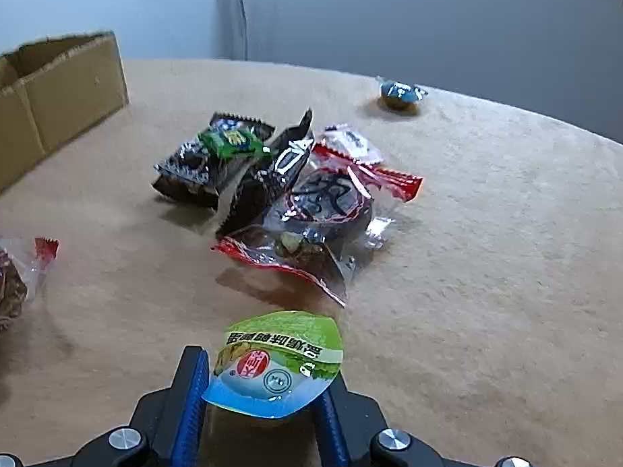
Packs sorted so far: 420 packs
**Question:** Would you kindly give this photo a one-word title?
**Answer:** Snacks

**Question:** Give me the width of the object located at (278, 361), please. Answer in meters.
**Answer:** about 0.032 m

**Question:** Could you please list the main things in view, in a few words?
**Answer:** Wrapped snacks, cardboard box, gripper, table

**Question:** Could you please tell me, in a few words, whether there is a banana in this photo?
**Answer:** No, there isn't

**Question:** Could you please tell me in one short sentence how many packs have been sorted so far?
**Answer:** So far, 420 packs have been sorted.

